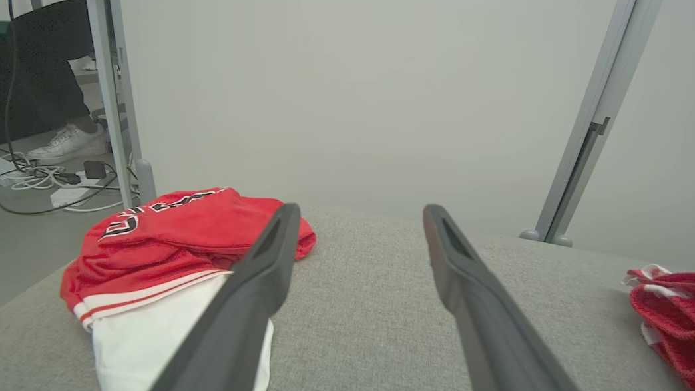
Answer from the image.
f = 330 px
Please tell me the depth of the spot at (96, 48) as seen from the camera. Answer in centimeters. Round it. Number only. 88
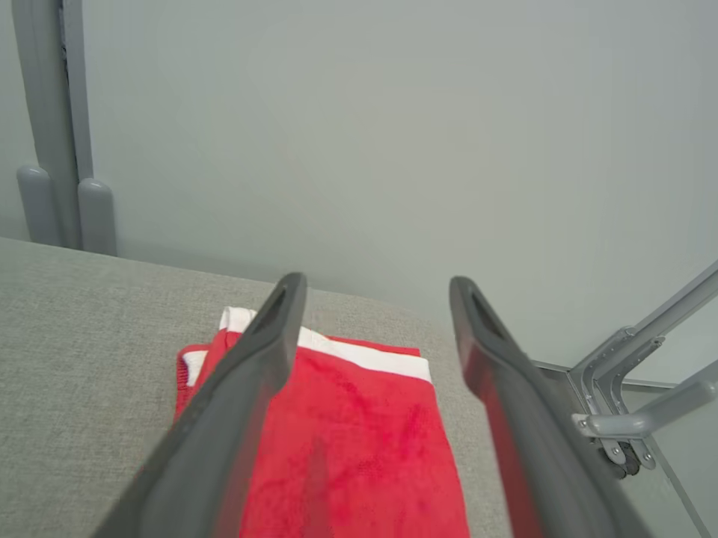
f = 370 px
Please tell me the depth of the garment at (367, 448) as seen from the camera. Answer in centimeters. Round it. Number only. 19
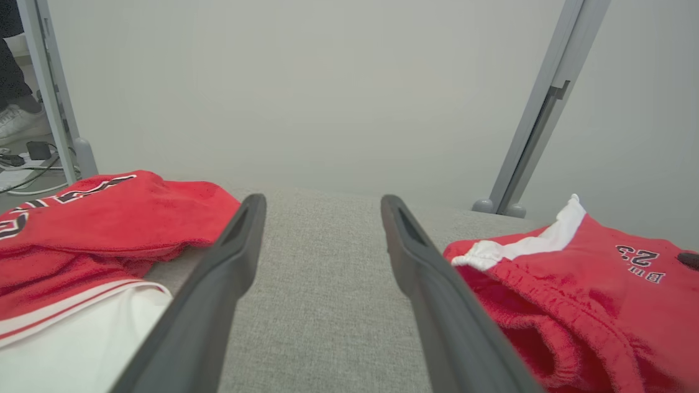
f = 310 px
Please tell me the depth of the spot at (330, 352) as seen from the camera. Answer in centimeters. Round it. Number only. 19
